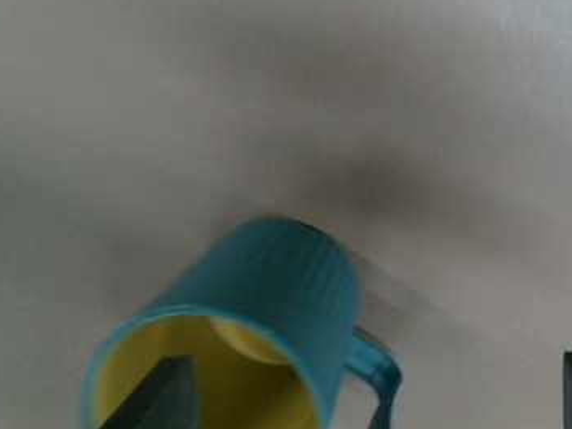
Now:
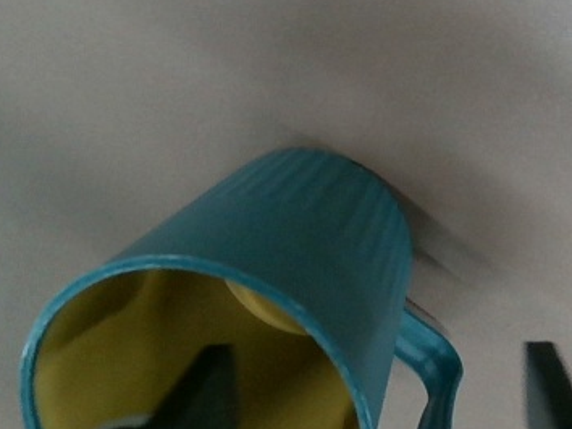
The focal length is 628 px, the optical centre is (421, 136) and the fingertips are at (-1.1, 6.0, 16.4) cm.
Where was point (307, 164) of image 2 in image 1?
[274, 230]
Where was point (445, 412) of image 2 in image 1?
[388, 407]
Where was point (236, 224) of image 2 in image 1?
[225, 281]
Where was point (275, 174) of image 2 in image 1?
[251, 240]
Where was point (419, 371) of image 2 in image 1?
[369, 382]
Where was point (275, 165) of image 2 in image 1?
[251, 234]
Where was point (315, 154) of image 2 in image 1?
[279, 222]
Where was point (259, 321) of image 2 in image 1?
[240, 354]
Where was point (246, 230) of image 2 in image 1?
[232, 285]
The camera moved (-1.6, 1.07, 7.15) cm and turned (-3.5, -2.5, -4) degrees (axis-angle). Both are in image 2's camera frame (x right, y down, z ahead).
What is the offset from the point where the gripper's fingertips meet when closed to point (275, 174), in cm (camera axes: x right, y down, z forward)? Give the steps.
Match in image 1: (251, 240)
Lens distortion: small
Corrected for the turn = (251, 240) rotated by (3.5, 2.5, 4) degrees = (276, 189)
Parallax in y = 189 − 174 = 15 px
Pixels from centre = 189 − 136 = 53 px
Depth = (focal length × move down − pixels from centre × move ahead) ÷ parallax = (628 × 1.07 − 53 × 7.15) ÷ 15 = (671.96 − 378.95) ÷ 15 = 293.01 ÷ 15 = 19.5 cm
Right of the camera = (x − centre x) × depth ÷ focal length = (275 − 421) × 19.5 ÷ 628 = -4.5 cm
Down from the camera = (y − centre y) × depth ÷ focal length = (174 − 136) × 19.5 ÷ 628 = 1.2 cm
From the fingertips = (right, down, depth) − fingertips = (-4.5, 1.2, 19.5) − (-1.1, 6.0, 16.4) = (-3.4, -4.8, 3.1) cm
Is that point where the fingertips would close? no
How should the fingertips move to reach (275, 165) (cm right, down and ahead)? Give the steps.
Match in image 1: (251, 234)
Lens distortion: small
Corrected for the turn = (251, 234) rotated by (3.5, 2.5, 4) degrees = (276, 183)
Parallax in y = 183 − 165 = 18 px
Pixels from centre = 183 − 136 = 47 px
Depth = (focal length × move down − pixels from centre × move ahead) ÷ parallax = (628 × 1.07 − 47 × 7.15) ÷ 18 = (671.96 − 336.05) ÷ 18 = 335.91 ÷ 18 = 18.7 cm
Right of the camera = (x − centre x) × depth ÷ focal length = (275 − 421) × 18.7 ÷ 628 = -4.3 cm
Down from the camera = (y − centre y) × depth ÷ focal length = (165 − 136) × 18.7 ÷ 628 = 0.9 cm
From the fingertips = (right, down, depth) − fingertips = (-4.3, 0.9, 18.7) − (-1.1, 6.0, 16.4) = (-3.2, -5.1, 2.3) cm
Is that point where the fingertips would close? no
